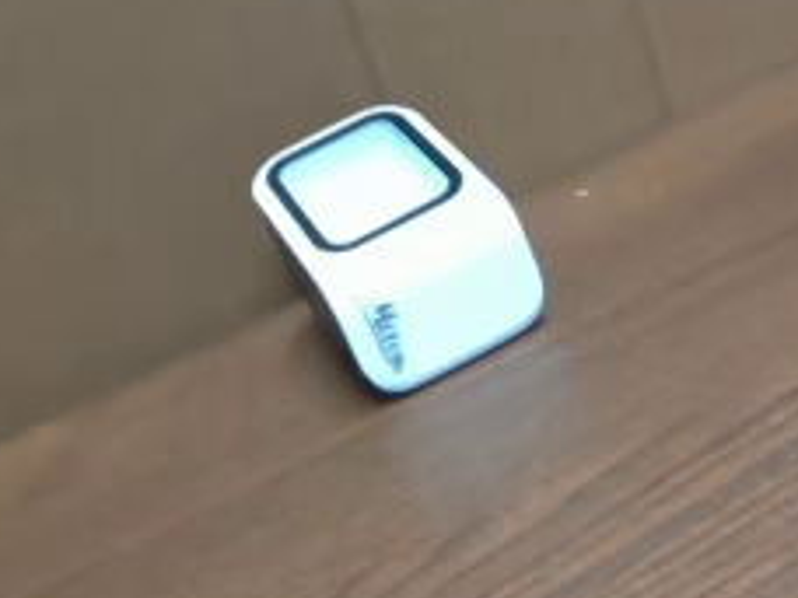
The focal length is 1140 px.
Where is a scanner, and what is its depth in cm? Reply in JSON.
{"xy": [393, 253], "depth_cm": 47.9}
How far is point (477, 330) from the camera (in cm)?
49.0
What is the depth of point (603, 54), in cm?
61.1
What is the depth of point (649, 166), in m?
0.596
